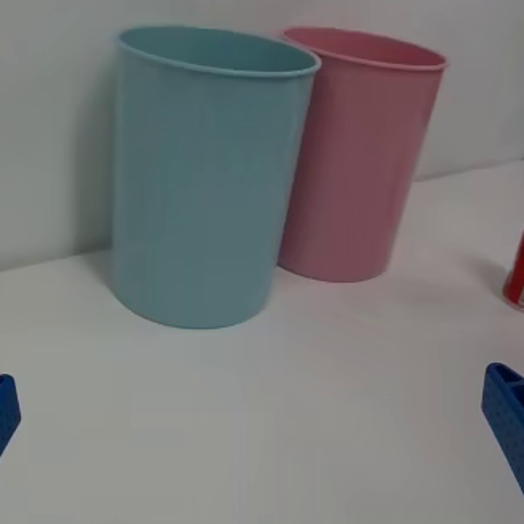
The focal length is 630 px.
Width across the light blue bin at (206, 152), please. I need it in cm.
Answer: 13.9 centimetres
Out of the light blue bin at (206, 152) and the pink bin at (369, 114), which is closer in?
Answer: the light blue bin
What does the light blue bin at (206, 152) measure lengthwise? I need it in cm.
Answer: 26.6 centimetres
